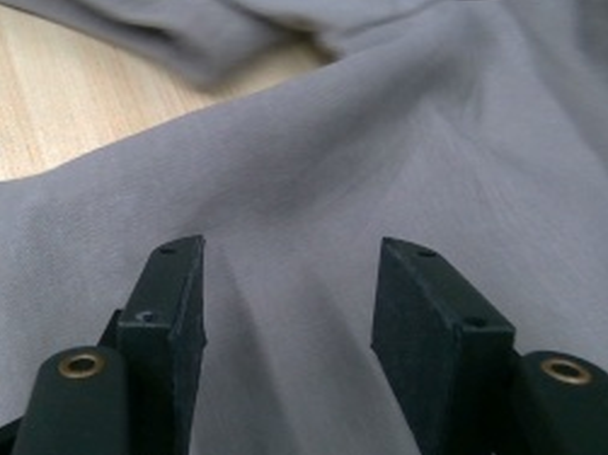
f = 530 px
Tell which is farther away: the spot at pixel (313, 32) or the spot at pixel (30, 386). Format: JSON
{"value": "spot at pixel (313, 32)"}

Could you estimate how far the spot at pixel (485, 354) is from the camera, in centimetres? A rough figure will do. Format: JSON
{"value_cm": 7}

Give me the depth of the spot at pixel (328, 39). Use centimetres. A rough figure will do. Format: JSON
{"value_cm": 16}

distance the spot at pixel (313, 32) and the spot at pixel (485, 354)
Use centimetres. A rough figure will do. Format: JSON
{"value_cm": 12}

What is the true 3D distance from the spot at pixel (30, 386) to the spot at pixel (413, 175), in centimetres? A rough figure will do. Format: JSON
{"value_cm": 10}

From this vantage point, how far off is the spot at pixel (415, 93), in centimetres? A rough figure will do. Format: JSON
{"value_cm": 15}

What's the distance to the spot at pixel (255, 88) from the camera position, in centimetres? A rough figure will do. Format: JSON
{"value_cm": 15}

